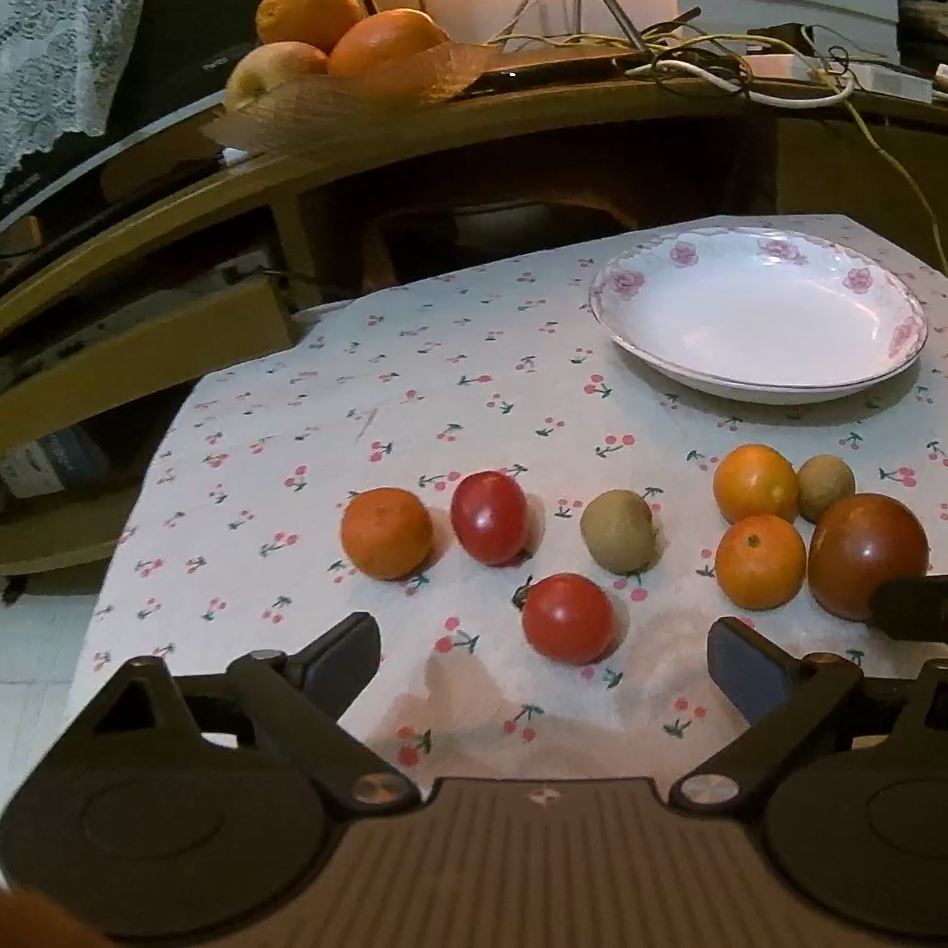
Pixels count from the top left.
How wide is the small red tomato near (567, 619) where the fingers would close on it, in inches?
1.1 inches
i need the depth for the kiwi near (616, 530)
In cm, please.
18.7 centimetres
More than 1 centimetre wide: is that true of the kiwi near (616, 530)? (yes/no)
yes
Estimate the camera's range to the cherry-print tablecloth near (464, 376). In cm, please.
30.3 centimetres
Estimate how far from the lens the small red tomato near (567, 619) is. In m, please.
0.165 metres
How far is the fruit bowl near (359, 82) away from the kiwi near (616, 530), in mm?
318 millimetres
